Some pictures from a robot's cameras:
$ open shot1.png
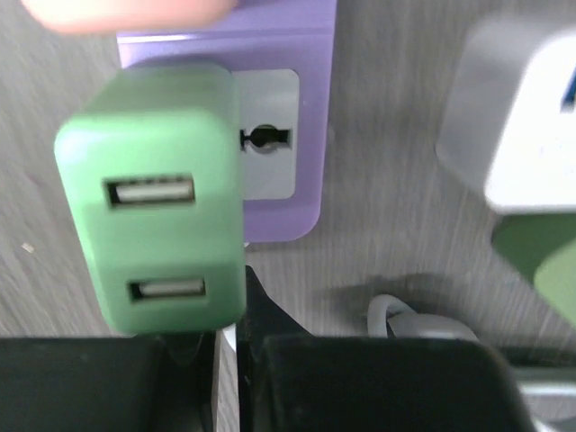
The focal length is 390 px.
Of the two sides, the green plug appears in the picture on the left.
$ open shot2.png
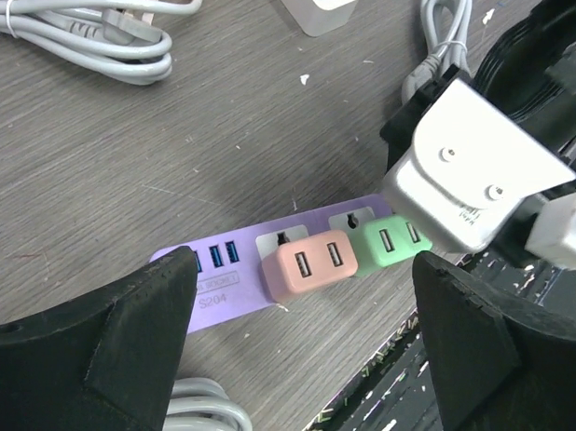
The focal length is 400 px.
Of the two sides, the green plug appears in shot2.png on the right.
